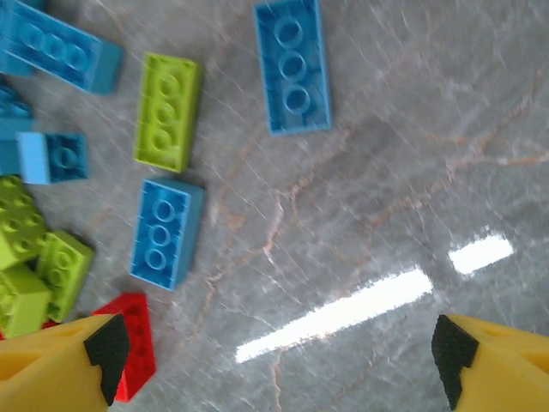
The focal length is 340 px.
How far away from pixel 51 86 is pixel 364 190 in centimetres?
22.3

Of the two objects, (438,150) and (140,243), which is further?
(140,243)

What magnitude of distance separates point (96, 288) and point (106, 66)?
0.160m

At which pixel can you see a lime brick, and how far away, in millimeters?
(167,112), 201 millimeters

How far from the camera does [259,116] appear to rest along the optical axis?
197mm

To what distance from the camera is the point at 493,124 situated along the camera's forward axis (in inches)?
6.56

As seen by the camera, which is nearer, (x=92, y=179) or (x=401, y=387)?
(x=401, y=387)

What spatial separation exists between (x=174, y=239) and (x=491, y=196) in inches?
7.12

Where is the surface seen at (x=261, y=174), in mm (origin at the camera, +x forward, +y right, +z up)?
(203, -10, 17)

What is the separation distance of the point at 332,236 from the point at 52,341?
150 millimetres

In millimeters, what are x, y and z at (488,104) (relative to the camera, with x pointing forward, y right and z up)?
(166, 105, 49)

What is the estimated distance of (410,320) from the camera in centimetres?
19.5

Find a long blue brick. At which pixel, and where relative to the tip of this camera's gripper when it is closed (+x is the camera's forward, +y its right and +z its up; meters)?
[60,56], offset (0.106, -0.131, 0.123)

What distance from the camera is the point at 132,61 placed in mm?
211

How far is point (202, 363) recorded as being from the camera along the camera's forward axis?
9.43 inches

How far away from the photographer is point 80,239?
0.248 meters

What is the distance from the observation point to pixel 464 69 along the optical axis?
0.544 ft

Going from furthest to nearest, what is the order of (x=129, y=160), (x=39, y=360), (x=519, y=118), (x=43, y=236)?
(x=43, y=236), (x=129, y=160), (x=519, y=118), (x=39, y=360)

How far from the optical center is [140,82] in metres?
0.213

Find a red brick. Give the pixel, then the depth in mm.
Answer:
(139, 344), 233 mm
